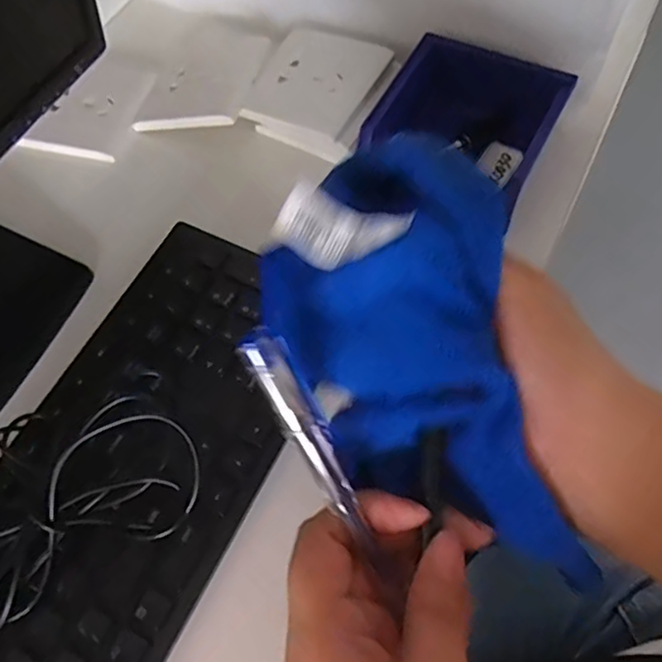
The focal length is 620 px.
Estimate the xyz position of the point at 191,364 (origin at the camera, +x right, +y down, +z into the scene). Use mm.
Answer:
(-76, 18, 341)

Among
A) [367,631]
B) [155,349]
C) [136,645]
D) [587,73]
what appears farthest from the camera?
[587,73]

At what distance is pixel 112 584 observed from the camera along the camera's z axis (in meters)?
0.289

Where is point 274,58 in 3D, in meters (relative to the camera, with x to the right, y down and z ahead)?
(-0.040, -0.195, 0.445)

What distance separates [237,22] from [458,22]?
0.567 ft

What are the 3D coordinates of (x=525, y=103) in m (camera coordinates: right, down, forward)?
(0.127, -0.148, 0.406)

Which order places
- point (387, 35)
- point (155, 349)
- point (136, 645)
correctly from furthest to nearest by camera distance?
point (387, 35)
point (155, 349)
point (136, 645)

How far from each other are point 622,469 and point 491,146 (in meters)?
0.270

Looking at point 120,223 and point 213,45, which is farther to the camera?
point 213,45

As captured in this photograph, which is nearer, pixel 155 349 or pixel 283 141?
pixel 155 349

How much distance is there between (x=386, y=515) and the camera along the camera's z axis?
224 mm

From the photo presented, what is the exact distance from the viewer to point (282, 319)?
0.228m

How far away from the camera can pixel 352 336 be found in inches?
8.68

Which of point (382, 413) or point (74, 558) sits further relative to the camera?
point (74, 558)

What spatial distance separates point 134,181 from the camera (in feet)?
1.424

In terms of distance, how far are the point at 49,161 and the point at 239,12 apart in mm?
182

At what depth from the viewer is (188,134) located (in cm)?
44.5

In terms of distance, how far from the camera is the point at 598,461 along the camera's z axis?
0.225m

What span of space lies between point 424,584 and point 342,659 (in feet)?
0.129

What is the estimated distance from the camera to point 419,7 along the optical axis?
0.416m

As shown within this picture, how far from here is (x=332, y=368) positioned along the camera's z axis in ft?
0.729

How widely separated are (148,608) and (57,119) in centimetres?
34.5

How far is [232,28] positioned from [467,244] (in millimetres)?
351
